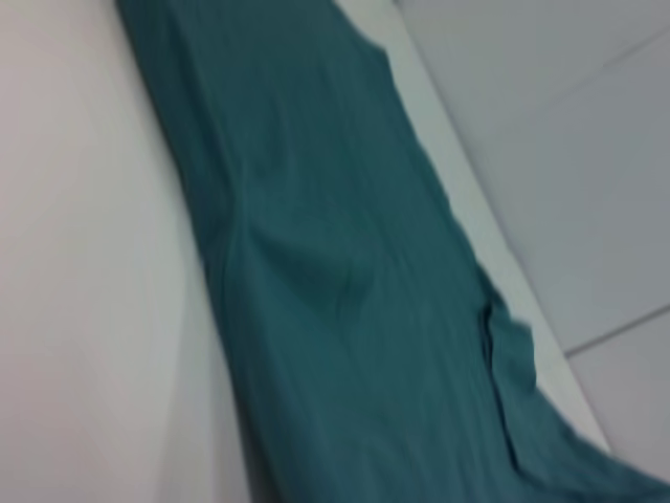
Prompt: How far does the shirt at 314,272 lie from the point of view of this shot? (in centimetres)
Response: The camera is 33.6 centimetres from the shirt at 314,272.

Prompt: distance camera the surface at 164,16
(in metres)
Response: Depth: 0.339 metres.

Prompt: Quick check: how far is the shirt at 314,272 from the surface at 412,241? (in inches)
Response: That's roughly 8.7 inches.

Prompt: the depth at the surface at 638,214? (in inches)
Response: The surface at 638,214 sits about 36.7 inches away.

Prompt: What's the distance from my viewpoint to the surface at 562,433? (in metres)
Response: That's 0.614 metres.

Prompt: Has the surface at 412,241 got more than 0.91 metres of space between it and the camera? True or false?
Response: False

